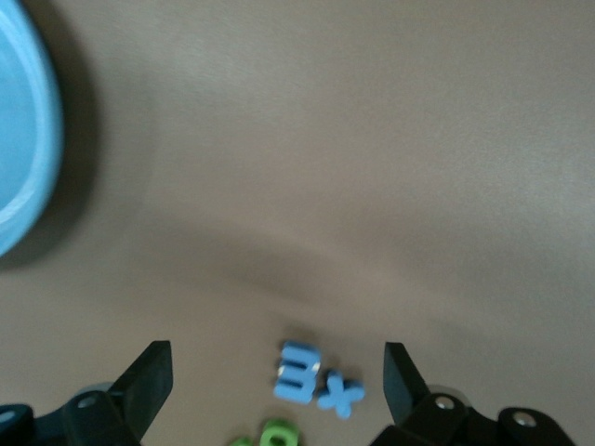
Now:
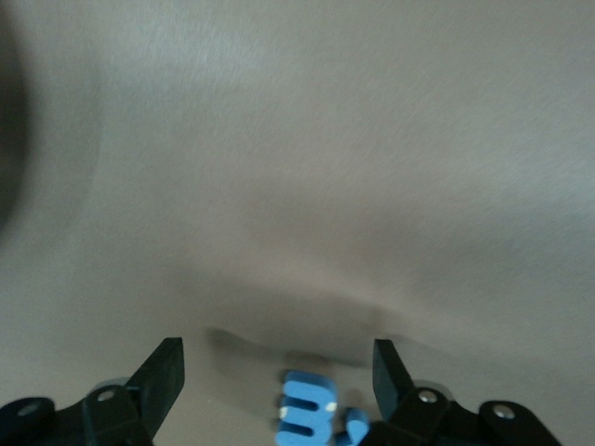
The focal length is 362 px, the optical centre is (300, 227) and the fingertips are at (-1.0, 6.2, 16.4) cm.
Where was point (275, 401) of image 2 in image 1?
[274, 364]
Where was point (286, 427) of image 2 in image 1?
[282, 383]
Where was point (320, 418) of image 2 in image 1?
[308, 376]
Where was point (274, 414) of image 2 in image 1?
[273, 373]
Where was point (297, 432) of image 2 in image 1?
[289, 387]
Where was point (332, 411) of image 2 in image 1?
[316, 370]
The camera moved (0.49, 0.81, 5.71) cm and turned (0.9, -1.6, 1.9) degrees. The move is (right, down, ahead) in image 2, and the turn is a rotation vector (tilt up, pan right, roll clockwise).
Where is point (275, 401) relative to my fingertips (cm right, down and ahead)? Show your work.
Same point in image 1: (274, 364)
Lens distortion: small
Without the rotation = (274, 364) rotated by (-0.9, 1.6, -1.9) degrees = (289, 371)
Parallax in y = 371 - 401 = -30 px
Pixels from centre = 371 - 227 = 144 px
Depth = (focal length * move down - pixels from centre * move ahead) / parallax = (362 * 0.81 - 144 * 5.71) / (-30) = (293.22 - 822.24) / (-30) = -529.02 / (-30) = 17.6 cm
Right of the camera = (x - centre x) * depth / focal length = (275 - 300) * 17.6 / 362 = -1.2 cm
Down from the camera = (y - centre y) * depth / focal length = (401 - 227) * 17.6 / 362 = 8.5 cm
From the fingertips = (right, down, depth) - fingertips = (-1.2, 8.5, 17.6) - (-1.0, 6.2, 16.4) = (-0.2, 2.3, 1.2) cm
Would the fingertips close on that exact spot? no
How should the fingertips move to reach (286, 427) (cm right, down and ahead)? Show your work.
Same point in image 1: (282, 383)
Lens distortion: small
Without the rotation = (282, 383) rotated by (-0.9, 1.6, -1.9) degrees = (297, 390)
Parallax in y = 390 - 427 = -37 px
Pixels from centre = 390 - 227 = 163 px
Depth = (focal length * move down - pixels from centre * move ahead) / parallax = (362 * 0.81 - 163 * 5.71) / (-37) = (293.22 - 930.73) / (-37) = -637.51 / (-37) = 17.2 cm
Right of the camera ≈ -0.7 cm
Down from the camera ≈ 9.7 cm
From the fingertips = (right, down, depth) - fingertips = (-0.7, 9.7, 17.2) - (-1.0, 6.2, 16.4) = (0.3, 3.5, 0.8) cm
Would the fingertips close on that exact spot? no
